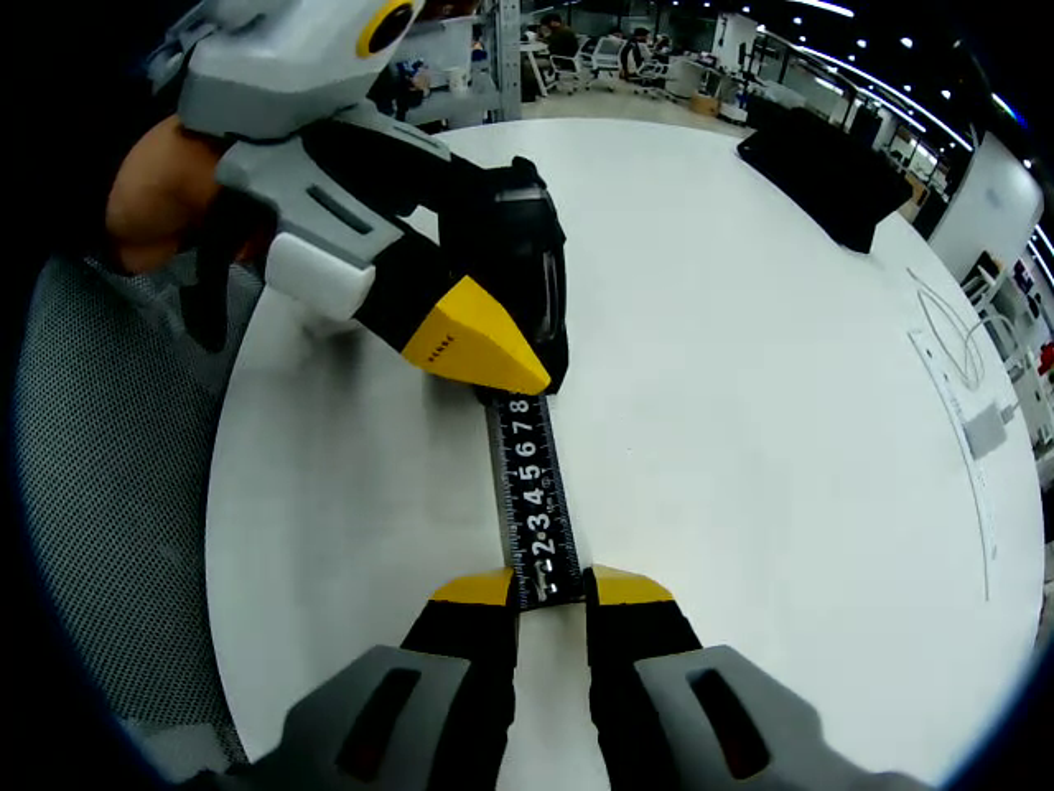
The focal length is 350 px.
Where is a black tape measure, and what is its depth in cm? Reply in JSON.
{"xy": [532, 503], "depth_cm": 12.8}
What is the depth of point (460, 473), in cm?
14.6
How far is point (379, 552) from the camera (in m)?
0.129
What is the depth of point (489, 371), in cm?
11.1
